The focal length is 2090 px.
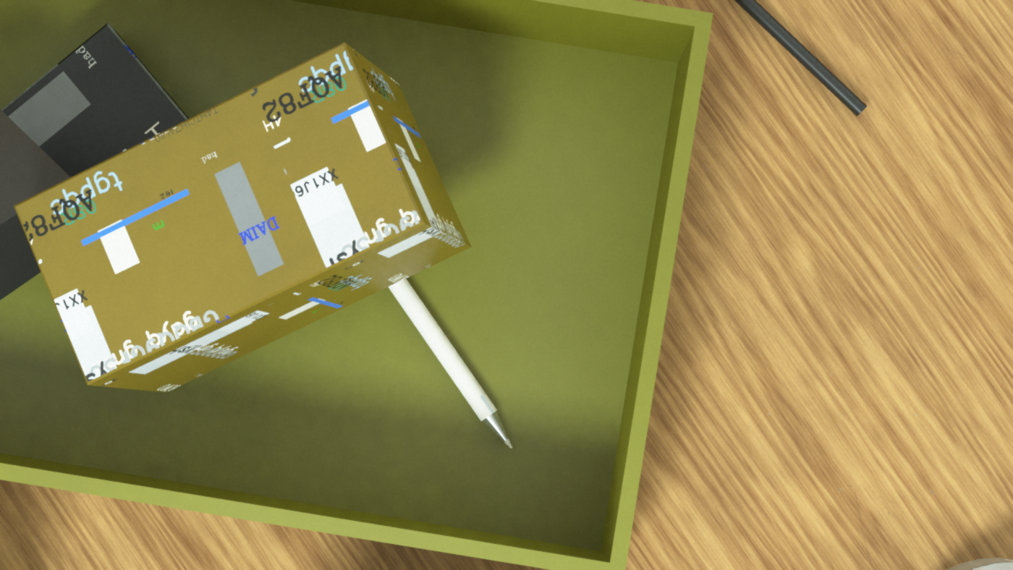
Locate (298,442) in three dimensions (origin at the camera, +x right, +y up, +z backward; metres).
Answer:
(-0.079, -0.060, -0.793)

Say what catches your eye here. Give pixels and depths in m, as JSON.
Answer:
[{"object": "box", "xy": [242, 224], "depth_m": 0.681}]

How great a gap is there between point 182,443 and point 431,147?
0.483 feet

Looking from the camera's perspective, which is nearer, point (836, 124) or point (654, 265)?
point (654, 265)

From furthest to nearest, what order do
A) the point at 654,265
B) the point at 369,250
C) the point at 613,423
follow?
1. the point at 613,423
2. the point at 654,265
3. the point at 369,250

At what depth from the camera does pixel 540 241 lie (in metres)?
0.798

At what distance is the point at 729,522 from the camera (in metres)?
0.794

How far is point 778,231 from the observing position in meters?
0.802

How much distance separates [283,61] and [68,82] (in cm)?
8.2

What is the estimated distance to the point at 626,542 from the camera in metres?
0.719

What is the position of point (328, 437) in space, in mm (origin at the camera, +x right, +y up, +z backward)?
(-67, -58, -793)

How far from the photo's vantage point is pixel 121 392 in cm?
79.4

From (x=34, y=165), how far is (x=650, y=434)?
0.819ft

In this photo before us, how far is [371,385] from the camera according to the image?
31.28 inches

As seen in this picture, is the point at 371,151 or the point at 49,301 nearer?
the point at 371,151

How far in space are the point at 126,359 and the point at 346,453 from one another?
0.132m

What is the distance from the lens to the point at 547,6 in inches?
29.10

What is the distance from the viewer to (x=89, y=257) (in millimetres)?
690
